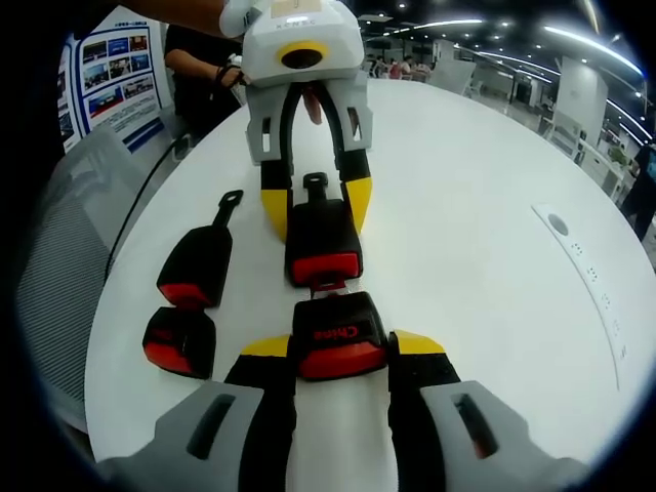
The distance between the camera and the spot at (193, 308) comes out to 12.5cm.
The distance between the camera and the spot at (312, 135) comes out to 37.3cm.
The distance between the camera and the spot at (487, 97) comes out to 298.8cm.
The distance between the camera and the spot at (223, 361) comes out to 11.5cm.
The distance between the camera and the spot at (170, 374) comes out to 10.2cm.
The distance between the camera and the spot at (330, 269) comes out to 14.3cm.
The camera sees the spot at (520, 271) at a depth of 14.6cm.
